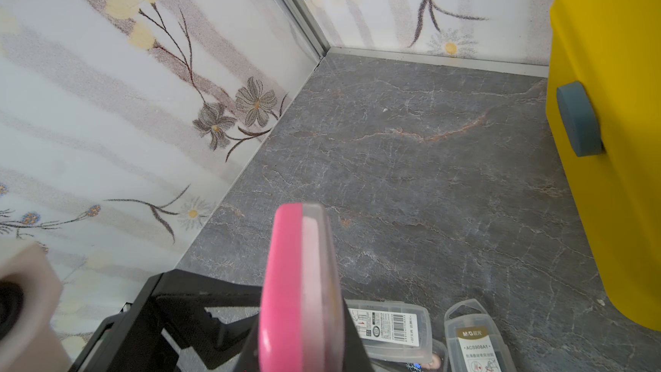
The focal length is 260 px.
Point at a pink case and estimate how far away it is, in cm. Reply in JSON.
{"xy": [301, 308], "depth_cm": 6.0}
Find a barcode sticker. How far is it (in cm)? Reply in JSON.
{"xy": [388, 327], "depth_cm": 24.7}
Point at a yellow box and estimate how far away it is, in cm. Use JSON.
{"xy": [588, 4], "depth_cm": 16.6}
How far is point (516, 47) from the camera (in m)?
0.330
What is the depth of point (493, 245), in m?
0.263
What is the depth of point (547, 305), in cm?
22.2
